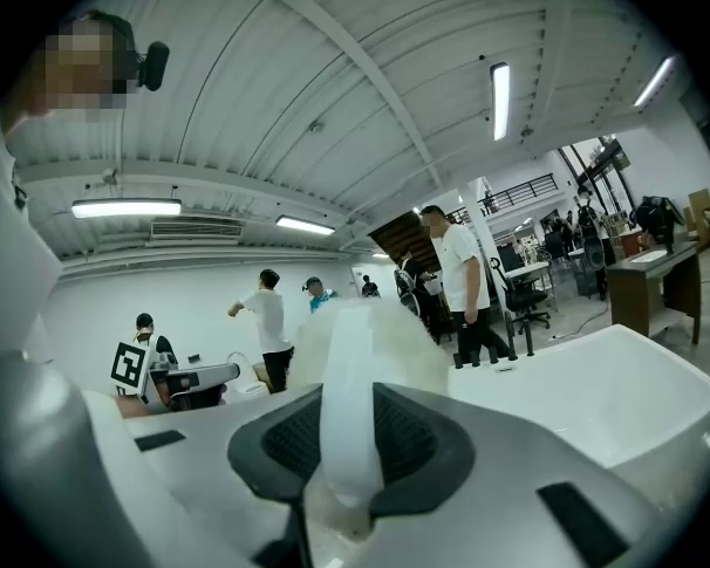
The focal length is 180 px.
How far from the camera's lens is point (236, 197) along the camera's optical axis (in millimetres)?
1828

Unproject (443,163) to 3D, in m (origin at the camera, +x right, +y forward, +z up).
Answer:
(1.443, 2.396, 2.004)

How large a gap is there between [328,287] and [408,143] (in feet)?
11.25

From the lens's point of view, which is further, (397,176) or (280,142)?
(397,176)

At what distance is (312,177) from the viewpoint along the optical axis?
206.8cm

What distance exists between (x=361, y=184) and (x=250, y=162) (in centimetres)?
161.5

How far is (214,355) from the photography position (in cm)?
201.9

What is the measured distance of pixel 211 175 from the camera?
4.253ft

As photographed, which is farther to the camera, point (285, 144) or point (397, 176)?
point (397, 176)

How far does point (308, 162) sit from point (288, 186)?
17.90 inches

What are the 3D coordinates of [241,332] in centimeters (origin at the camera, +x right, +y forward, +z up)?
(-179.6, 245.6, -74.9)

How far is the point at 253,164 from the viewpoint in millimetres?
1520

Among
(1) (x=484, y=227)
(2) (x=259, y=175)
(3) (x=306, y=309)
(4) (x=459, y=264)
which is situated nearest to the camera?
(4) (x=459, y=264)

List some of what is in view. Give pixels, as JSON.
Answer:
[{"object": "handle", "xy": [346, 391]}, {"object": "tub", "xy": [589, 398]}]

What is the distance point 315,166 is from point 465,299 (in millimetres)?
2140

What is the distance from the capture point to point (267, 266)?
10.423 ft

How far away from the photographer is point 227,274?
2530 millimetres

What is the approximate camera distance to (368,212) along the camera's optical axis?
352.7 centimetres
